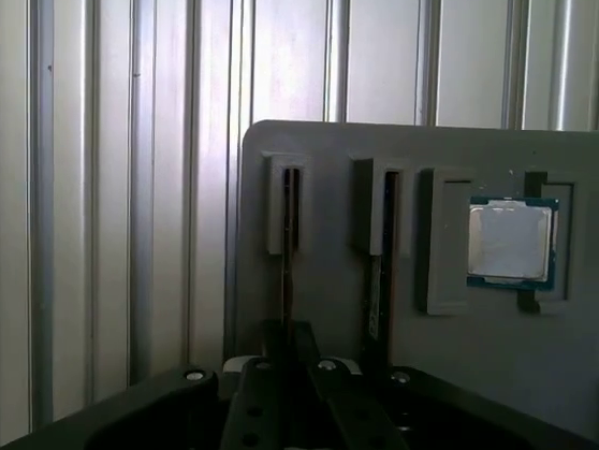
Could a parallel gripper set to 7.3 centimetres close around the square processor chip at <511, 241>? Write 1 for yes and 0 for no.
1
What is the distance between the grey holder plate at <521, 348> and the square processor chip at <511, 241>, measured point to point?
49 millimetres.
